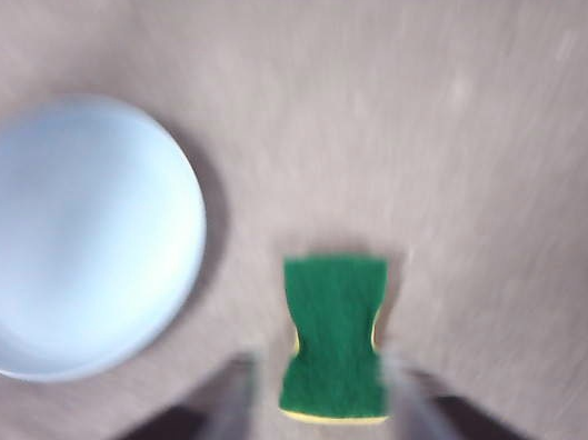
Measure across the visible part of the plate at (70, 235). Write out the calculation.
Actual size ~ 20.8 cm
Opposite edges: (82, 99), (82, 377)
Size in the image = 377 - 99 = 278 px
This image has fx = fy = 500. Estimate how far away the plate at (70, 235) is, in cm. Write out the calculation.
Depth = focal length * actual size / size in the image = 500 * 20.8 / 278 = 37.4 cm
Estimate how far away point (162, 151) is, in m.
0.373
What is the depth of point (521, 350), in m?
0.329
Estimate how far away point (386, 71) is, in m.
0.395
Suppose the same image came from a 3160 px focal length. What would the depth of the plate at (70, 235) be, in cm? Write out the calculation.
Depth = focal length * actual size / size in the image = 3160 * 20.8 / 278 = 236.4 cm
